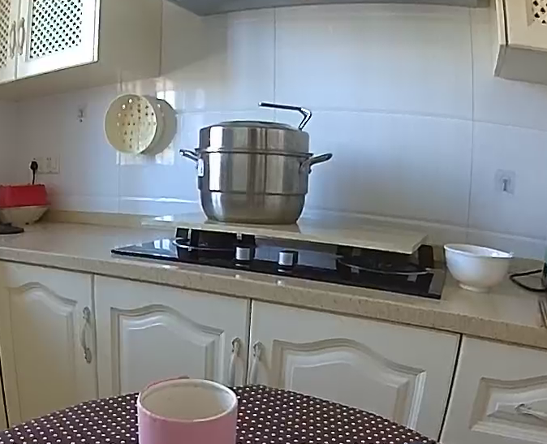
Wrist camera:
Input: How far is the white bowl @ (478, 265) from me, looking through this camera? Tell me briefly.
Output: I'd estimate 0.94 m.
Input: What's the distance from my viewpoint to the point at (318, 195)? Tell me briefly.
Output: I'd say 1.47 m.
Input: Q: distance between the steel pot @ (252, 172) and the white bowl @ (478, 265)? Tell me briefly.
Output: Around 0.54 m, point to point.
Input: Please give distance of the point at (178, 345) from the point at (42, 205). Tell me briefly.
Output: About 1.09 m, straight-line.
Input: Distance between the point at (132, 36) and the point at (75, 58) please
Tell me briefly.
Output: Just about 0.21 m.
Input: distance camera the steel pot @ (252, 172)
Tell me briefly.
Output: Around 1.16 m.
Input: From where the camera sits, does the point at (132, 36) lie nearer than the point at (42, 205)?
Output: Yes.
Input: is the point at (178, 345) behind the point at (32, 40) depth-wise
Output: No.
